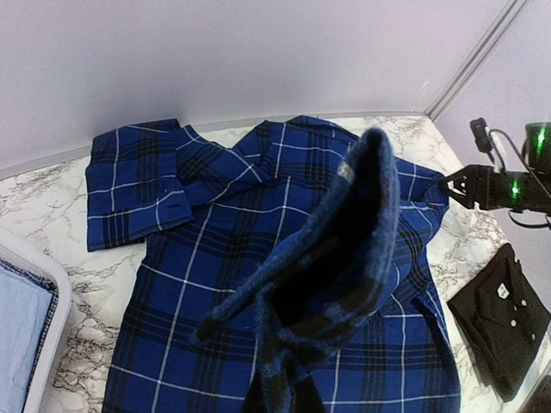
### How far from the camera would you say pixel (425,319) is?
38.0 centimeters

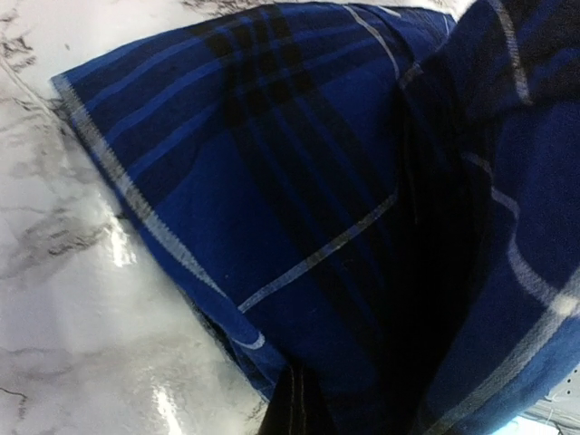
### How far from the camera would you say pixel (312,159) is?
10.7 centimeters

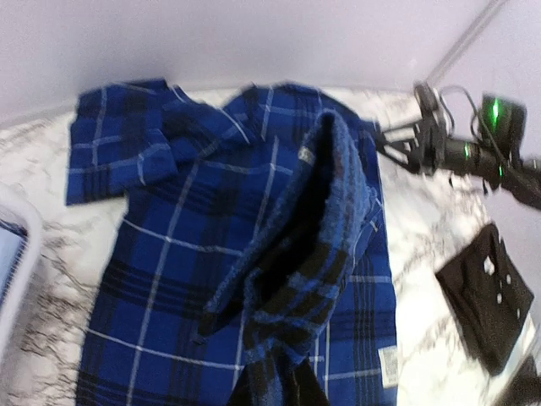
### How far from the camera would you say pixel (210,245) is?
31.8 centimeters

